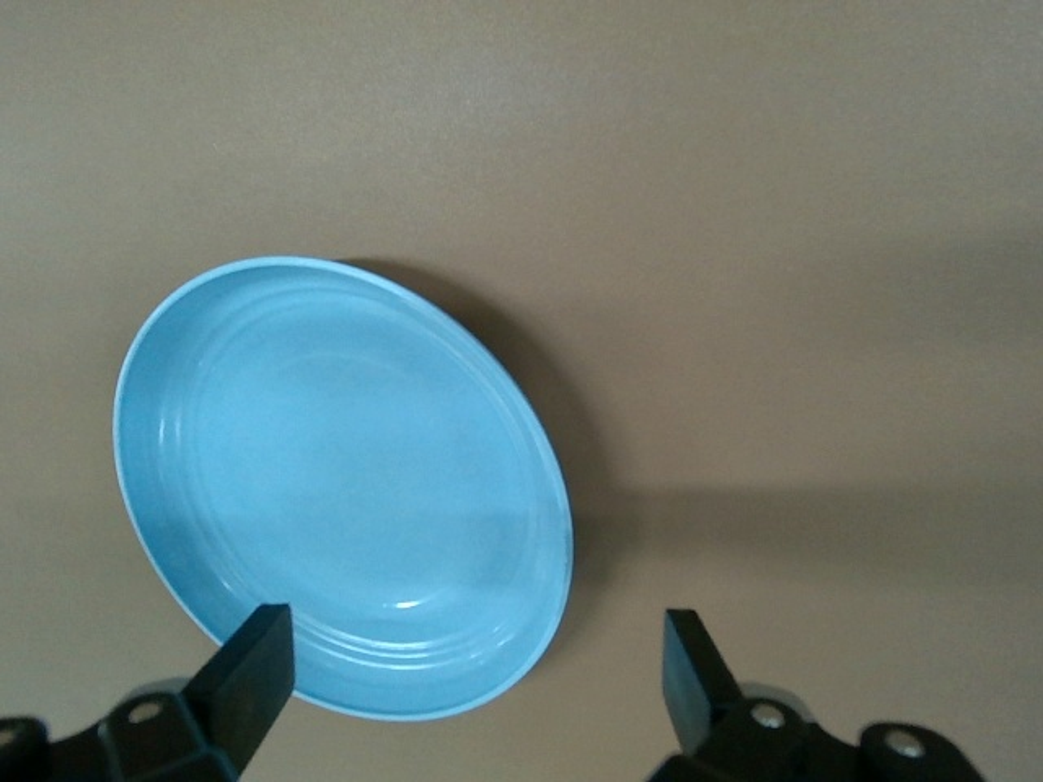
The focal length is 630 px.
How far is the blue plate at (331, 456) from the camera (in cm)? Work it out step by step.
Actual span ≈ 20.2 cm
Edges: (132, 345), (555, 627)
Apparent span = √((555 − 132)² + (627 − 345)²) = 508 px
Distance from the camera = focal length × actual span / apparent span = 630 × 20.2 / 508 = 25.1 cm
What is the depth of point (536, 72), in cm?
20.8
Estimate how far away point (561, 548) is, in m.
0.240
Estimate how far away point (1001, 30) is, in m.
0.176
